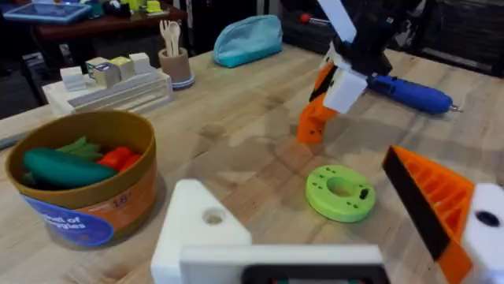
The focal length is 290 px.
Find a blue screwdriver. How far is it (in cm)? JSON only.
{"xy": [422, 98], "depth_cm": 56.3}
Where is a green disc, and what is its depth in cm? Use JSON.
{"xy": [340, 190], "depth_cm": 39.2}
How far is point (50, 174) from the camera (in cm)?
26.3
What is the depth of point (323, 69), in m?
0.44
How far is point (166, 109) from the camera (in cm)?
54.7
